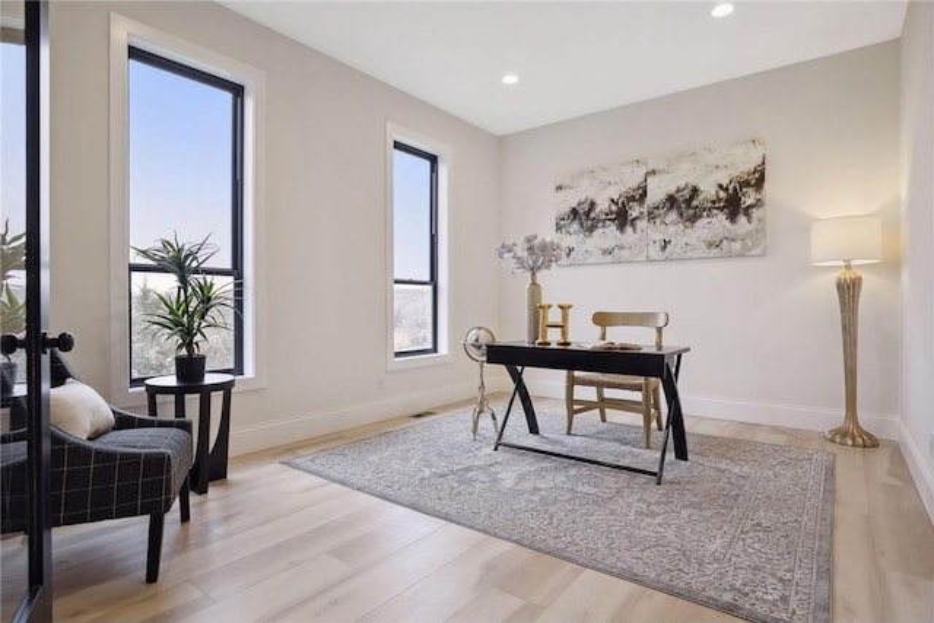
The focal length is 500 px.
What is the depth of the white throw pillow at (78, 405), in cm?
192.9
